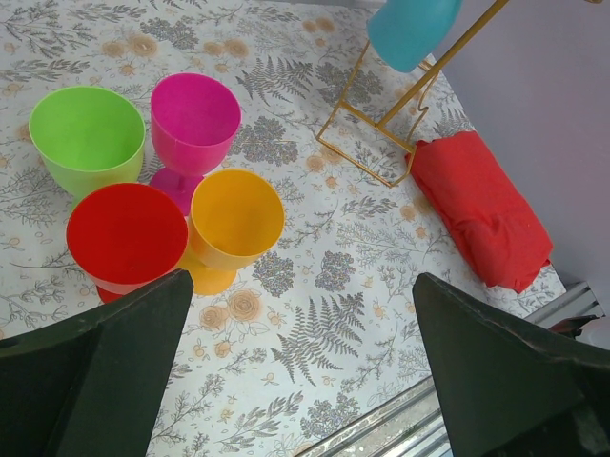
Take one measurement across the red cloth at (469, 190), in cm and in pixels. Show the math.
Actual size ≈ 30.7 cm
Endpoints: (437, 140), (530, 283)
Size in the image = √((530 − 437)² + (283 − 140)²) = 171 px
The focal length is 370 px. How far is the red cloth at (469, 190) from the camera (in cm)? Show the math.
Distance = focal length × actual size ÷ size in the image = 370 × 30.7 ÷ 171 = 66.4 cm
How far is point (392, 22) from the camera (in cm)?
42.3
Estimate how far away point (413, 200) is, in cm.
63.7
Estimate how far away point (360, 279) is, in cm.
53.6
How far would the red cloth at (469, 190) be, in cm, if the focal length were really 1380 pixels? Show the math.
Distance = focal length × actual size ÷ size in the image = 1380 × 30.7 ÷ 171 = 247.8 cm
